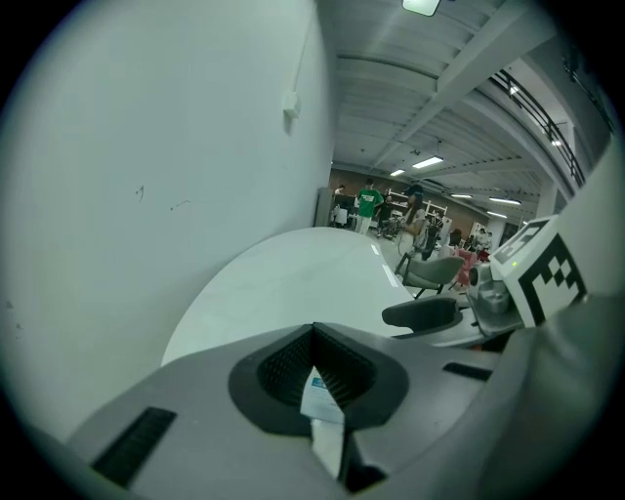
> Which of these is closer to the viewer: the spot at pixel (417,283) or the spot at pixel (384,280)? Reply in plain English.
Pretty sure it's the spot at pixel (384,280).
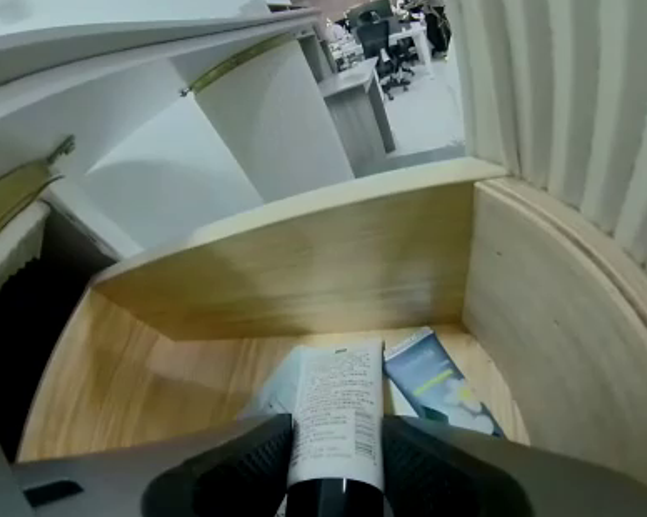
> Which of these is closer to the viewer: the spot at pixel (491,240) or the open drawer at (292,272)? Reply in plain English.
Pretty sure it's the spot at pixel (491,240).
